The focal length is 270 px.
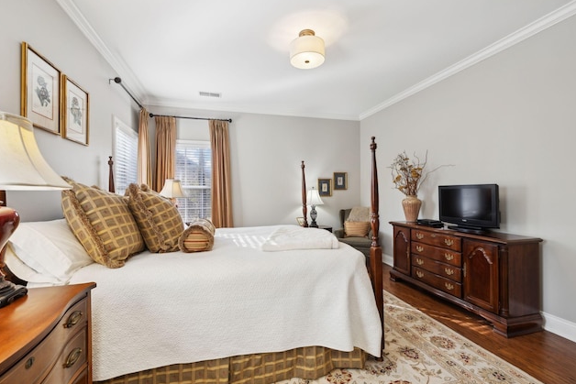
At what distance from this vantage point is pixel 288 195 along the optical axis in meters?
4.83

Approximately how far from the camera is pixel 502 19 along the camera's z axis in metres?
2.34

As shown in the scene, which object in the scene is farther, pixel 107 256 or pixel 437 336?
pixel 437 336

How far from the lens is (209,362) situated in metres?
1.56

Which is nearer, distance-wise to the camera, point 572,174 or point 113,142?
point 572,174

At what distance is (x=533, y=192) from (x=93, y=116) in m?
4.24

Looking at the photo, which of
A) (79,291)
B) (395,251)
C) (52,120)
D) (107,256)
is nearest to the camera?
(79,291)

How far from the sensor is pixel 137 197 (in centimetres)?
187

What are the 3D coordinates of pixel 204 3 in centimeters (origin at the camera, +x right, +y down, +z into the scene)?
(-66, -150, 210)

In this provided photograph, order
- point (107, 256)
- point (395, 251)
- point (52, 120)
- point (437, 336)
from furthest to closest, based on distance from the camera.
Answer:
point (395, 251) > point (437, 336) > point (52, 120) > point (107, 256)

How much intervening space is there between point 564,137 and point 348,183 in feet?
10.4

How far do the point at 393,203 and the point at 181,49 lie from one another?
12.1 ft

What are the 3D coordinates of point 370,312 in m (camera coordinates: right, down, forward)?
(0.53, 0.78, 1.72)

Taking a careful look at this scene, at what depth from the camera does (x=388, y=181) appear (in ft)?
14.7

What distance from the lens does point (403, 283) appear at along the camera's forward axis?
141 inches

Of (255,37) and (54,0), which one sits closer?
(54,0)

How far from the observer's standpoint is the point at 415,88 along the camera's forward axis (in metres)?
3.85

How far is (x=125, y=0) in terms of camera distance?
206cm

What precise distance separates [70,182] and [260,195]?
318 cm

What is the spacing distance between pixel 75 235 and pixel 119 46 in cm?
215

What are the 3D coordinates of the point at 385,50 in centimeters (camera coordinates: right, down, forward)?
(104, -150, 282)

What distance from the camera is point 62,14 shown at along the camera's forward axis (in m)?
2.03

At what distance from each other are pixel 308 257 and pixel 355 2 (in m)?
1.99
